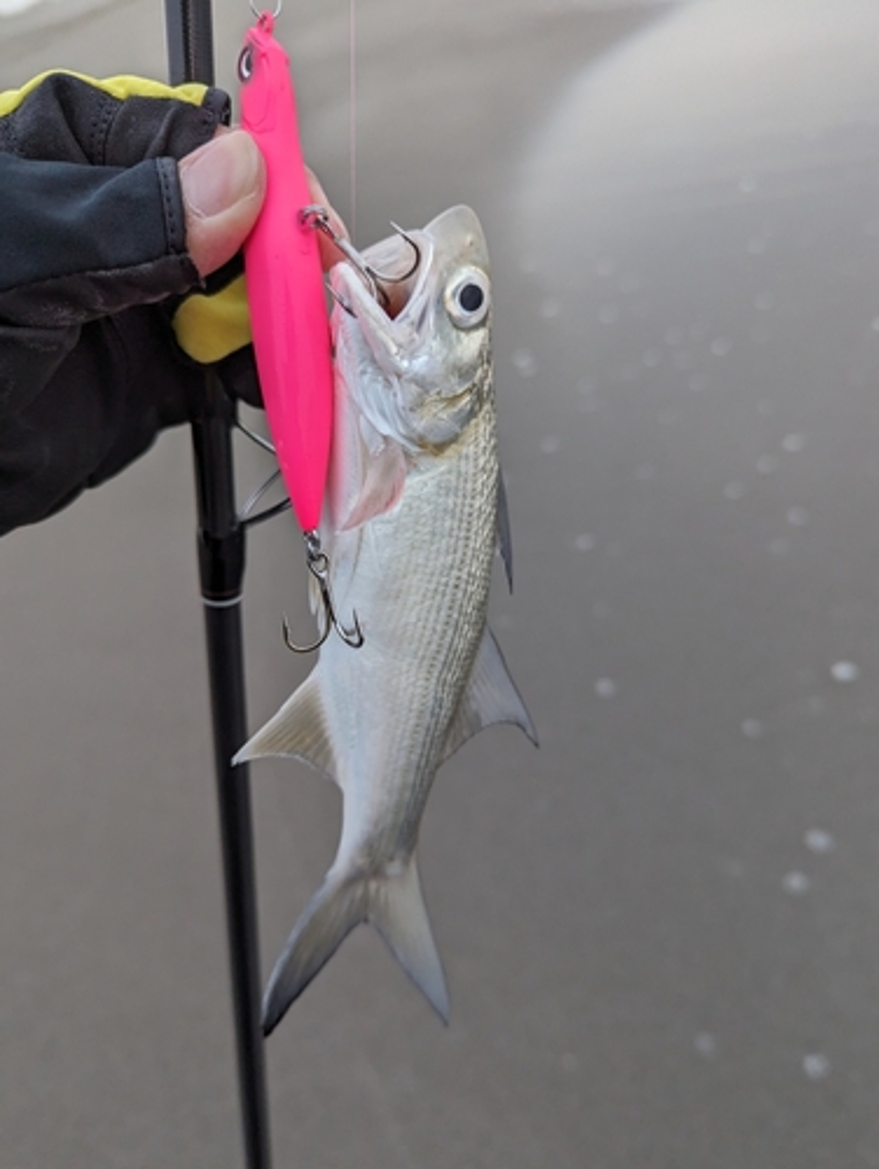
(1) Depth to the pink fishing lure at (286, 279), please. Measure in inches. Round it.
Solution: 8 in from the camera.
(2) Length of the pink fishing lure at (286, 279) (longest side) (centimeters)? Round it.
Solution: It comes to about 9 cm.
